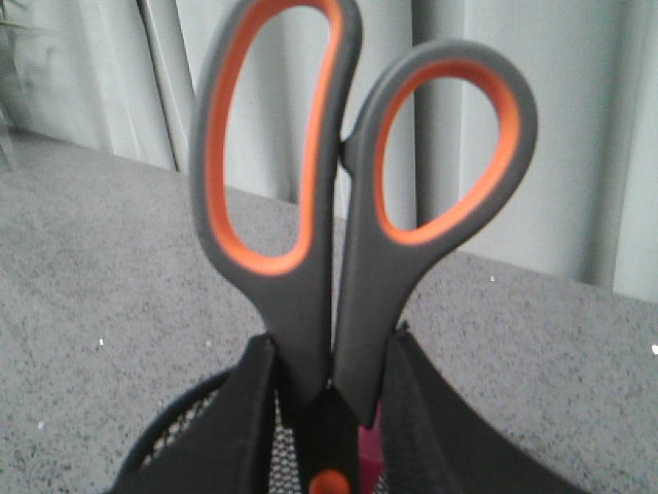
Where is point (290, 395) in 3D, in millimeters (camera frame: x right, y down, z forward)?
(-9, 35, 111)

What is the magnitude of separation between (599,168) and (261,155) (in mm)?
321

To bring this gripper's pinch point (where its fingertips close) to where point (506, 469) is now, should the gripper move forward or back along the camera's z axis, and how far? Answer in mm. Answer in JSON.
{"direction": "back", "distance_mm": 53}

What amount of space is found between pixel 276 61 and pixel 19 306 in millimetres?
310

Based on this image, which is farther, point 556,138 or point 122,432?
point 556,138

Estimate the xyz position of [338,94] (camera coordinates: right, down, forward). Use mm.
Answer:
(1, -32, 114)

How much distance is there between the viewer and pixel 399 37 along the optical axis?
386 mm

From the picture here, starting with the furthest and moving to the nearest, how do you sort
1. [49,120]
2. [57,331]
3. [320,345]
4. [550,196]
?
[49,120]
[550,196]
[57,331]
[320,345]

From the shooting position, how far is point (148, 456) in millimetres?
129

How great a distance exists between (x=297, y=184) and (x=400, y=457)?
18.66 inches

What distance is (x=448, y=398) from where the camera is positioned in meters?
0.083

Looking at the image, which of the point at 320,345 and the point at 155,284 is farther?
the point at 155,284

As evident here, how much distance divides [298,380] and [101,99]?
2.257 ft

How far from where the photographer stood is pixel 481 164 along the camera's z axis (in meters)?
0.380

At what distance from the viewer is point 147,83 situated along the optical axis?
604 mm

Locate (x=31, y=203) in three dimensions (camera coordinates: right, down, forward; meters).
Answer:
(-0.317, -0.035, 0.535)

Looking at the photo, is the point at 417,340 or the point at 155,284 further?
the point at 155,284

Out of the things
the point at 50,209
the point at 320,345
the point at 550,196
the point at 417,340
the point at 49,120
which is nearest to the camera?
the point at 320,345

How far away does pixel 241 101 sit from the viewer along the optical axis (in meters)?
0.521

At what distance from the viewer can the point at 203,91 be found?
114 millimetres

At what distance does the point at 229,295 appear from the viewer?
1.184 ft

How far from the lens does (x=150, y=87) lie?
0.606 m

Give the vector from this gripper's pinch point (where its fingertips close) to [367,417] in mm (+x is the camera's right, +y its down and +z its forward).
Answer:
(7, 10, 0)

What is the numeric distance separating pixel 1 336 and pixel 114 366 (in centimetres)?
9.2

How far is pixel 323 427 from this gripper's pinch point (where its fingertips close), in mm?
13

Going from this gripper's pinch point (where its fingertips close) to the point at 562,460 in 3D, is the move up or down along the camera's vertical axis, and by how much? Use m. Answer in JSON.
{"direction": "down", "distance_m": 0.071}

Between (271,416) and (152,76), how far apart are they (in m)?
0.592
